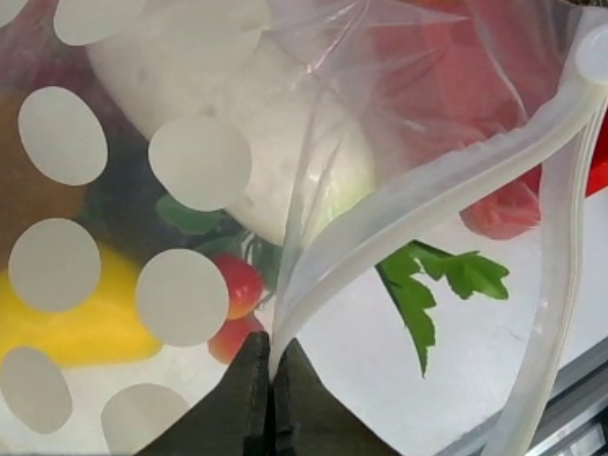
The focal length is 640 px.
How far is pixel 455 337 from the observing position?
0.394 meters

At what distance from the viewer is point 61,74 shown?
0.190 meters

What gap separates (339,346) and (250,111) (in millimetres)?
216

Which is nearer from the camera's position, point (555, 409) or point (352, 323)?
point (352, 323)

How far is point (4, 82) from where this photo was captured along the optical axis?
200 mm

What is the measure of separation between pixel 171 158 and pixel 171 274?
0.104ft

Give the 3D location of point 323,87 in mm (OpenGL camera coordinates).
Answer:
(5, 39, -179)

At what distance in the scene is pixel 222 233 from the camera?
0.169 meters

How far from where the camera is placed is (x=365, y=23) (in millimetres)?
188

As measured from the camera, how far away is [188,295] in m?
0.169

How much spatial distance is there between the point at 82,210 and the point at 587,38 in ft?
0.455

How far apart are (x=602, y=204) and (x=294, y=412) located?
0.384 meters

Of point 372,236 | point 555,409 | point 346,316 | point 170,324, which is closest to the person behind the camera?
point 372,236

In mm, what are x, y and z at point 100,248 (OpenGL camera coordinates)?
(-57, -6, -176)

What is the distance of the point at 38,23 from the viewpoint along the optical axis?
204 millimetres

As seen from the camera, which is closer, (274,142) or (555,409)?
(274,142)

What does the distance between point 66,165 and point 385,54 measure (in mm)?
97

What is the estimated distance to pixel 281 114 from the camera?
0.176m

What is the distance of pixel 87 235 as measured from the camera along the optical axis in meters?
0.178

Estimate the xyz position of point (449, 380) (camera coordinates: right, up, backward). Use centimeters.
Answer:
(9.1, -9.7, -39.9)

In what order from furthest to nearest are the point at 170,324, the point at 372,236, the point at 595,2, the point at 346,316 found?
the point at 346,316 > the point at 595,2 > the point at 170,324 > the point at 372,236

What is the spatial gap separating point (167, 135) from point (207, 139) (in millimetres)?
12

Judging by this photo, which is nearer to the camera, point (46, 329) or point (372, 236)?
point (372, 236)
